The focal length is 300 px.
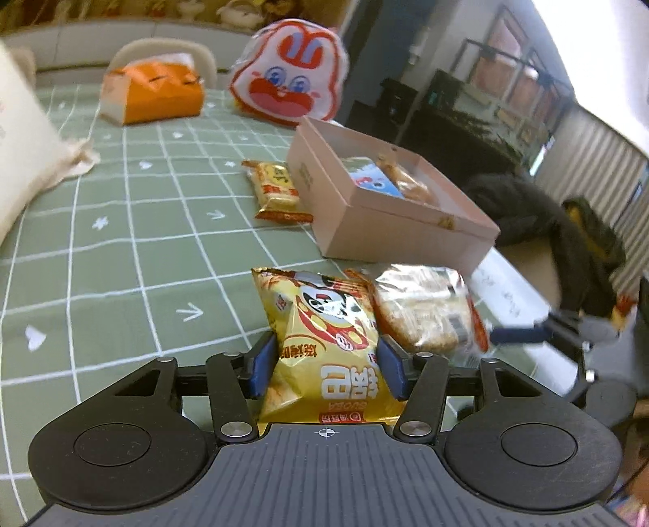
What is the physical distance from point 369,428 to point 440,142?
2.29 m

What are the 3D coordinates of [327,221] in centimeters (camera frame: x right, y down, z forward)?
(0.2, -3.9, 25.0)

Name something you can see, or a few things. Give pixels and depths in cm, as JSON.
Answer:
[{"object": "rice cracker pack", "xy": [422, 312], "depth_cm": 19.2}, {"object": "panda snack bag", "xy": [325, 337], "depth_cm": 13.6}, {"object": "pink box", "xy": [390, 231], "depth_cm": 25.1}, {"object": "rabbit bag", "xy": [288, 77], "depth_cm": 45.7}]

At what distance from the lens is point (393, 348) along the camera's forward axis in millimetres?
123

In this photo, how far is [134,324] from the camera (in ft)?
0.46

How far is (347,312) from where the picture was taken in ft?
0.51

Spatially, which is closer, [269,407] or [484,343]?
[269,407]

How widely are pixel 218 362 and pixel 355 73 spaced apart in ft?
10.48

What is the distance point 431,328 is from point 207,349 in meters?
0.14

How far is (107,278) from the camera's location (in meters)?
0.15

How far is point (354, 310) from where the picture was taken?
16.0 cm

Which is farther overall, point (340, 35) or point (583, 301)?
point (340, 35)

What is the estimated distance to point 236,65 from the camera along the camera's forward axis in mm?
451

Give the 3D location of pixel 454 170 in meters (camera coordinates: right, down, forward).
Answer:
(0.916, -0.692, 1.928)

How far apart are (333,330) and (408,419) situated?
0.261ft

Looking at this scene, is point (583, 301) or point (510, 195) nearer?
point (583, 301)

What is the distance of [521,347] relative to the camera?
0.851 ft

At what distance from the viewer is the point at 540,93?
220.5 centimetres
